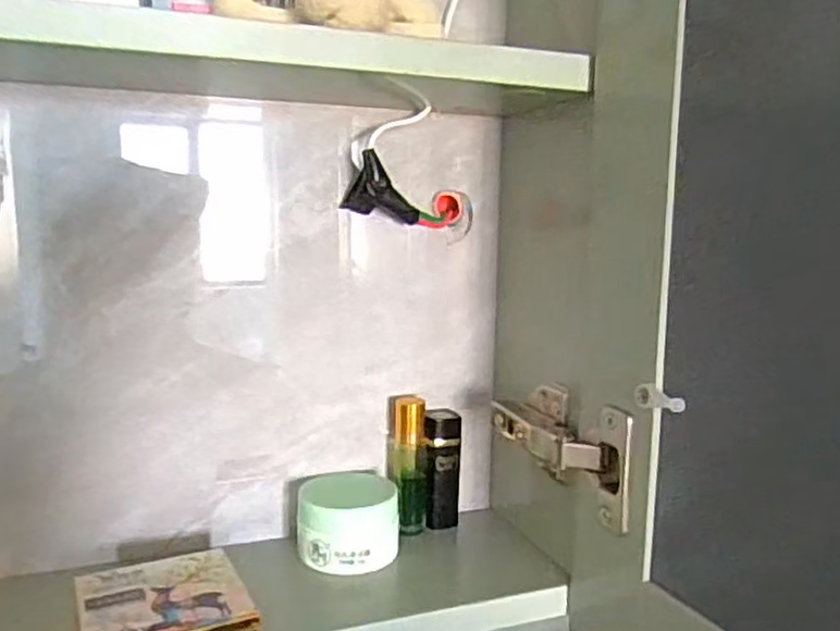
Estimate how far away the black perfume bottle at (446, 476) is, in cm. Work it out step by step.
Edge pixels: (442, 408), (442, 529)
True size ≈ 7.7 cm
Apparent size = 529 - 408 = 121 px
Focal length ≈ 730 px
Depth = focal length * true size / apparent size = 730 * 7.7 / 121 = 46.5 cm
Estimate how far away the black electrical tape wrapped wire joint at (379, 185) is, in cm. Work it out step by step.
Edge pixels: (347, 188), (419, 220)
True size ≈ 4.6 cm
Apparent size = sqrt((419 - 347)^2 + (220 - 188)^2) = 79 px
Depth = focal length * true size / apparent size = 730 * 4.6 / 79 = 42.5 cm
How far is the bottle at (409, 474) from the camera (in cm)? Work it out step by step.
Edge pixels: (410, 397), (410, 535)
True size ≈ 8.6 cm
Apparent size = 535 - 397 = 138 px
Depth = focal length * true size / apparent size = 730 * 8.6 / 138 = 45.5 cm
